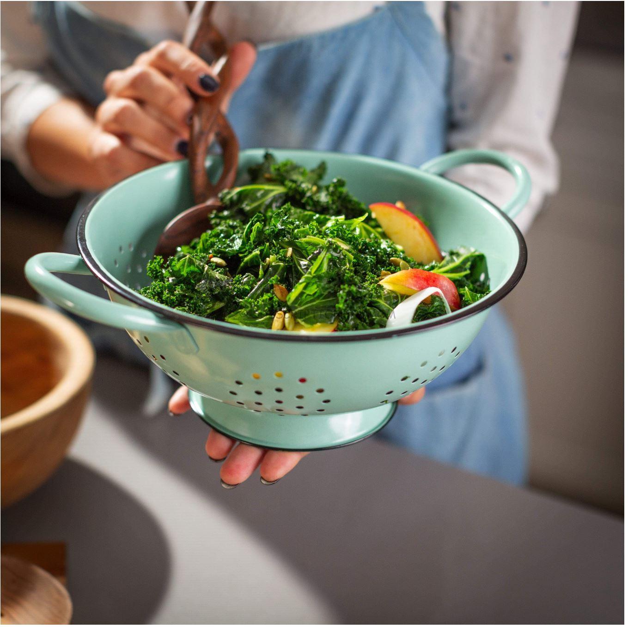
Operator: Let me know the depth of the apple slice at (422, 283). Answer in inches.
Robot: 20.6 inches
